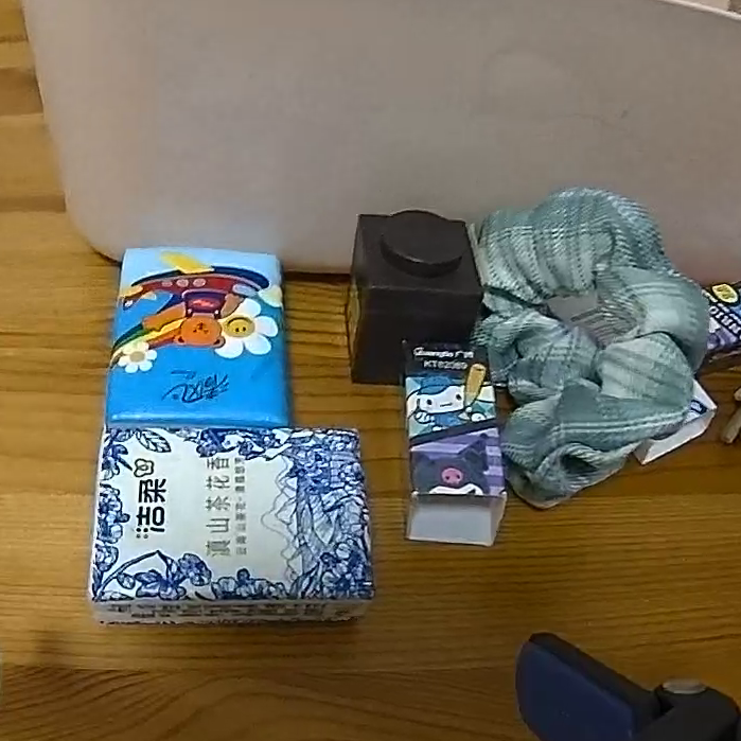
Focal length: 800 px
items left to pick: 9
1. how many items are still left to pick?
9 items
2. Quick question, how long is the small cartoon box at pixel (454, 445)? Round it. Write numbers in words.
Five centimetres.
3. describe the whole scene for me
A wooden table holds two tissue packs, a black block with a round stud on top, a small cartoon-printed box and a green plaid scrunchie. A large pale plastic bin stands behind them, and more small items are partly visible at the right edge. Part of a dark gripper shows at the bottom right.
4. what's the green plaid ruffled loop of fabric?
a hair scrunchie
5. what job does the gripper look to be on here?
Probably picking up or sorting small items on a table next to a bin.
